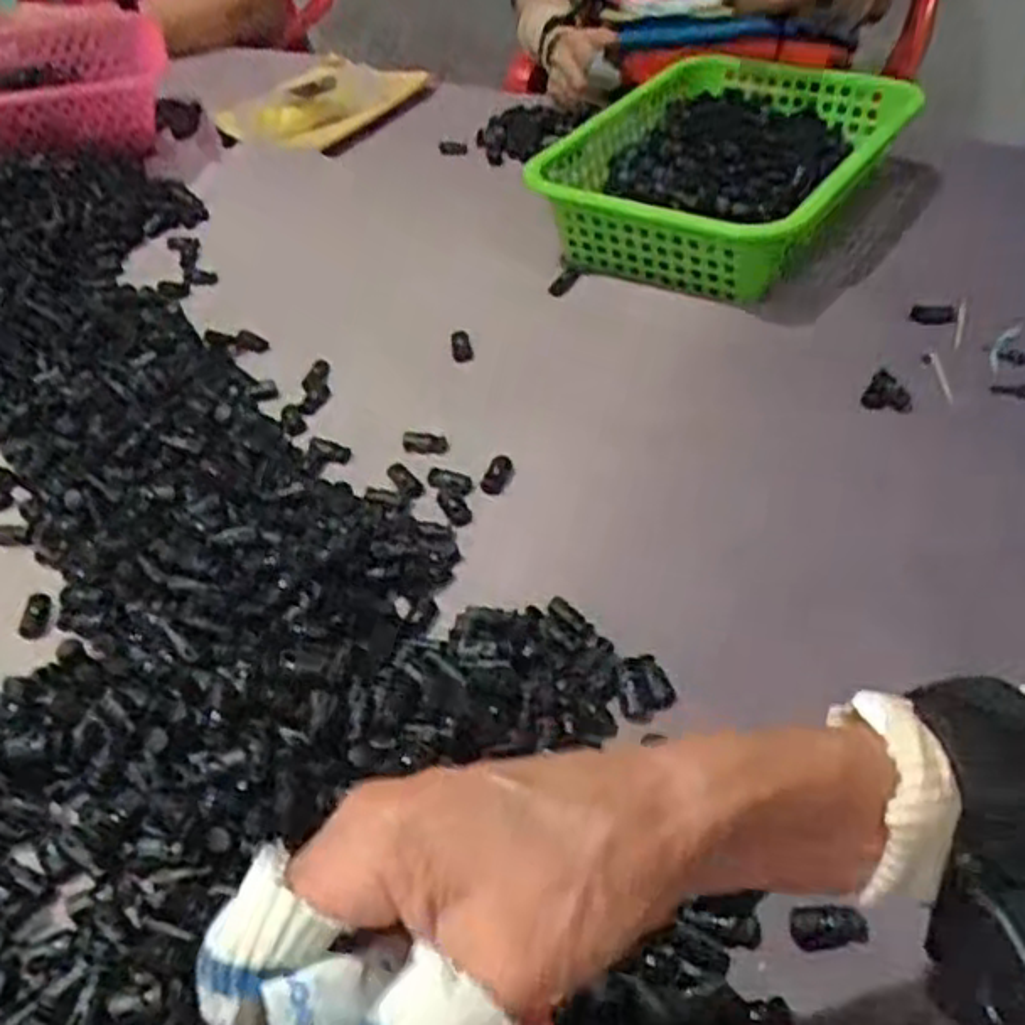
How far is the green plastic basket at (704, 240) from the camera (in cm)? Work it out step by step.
Edges: (524, 179), (922, 94)
Real size ~ 32.5 cm
Size in the image = sqrt((922 - 524)**2 + (179 - 94)**2) = 407 px
Focal length ~ 1020 px
Distance from the camera = focal length * real size / size in the image = 1020 * 32.5 / 407 = 81.4 cm
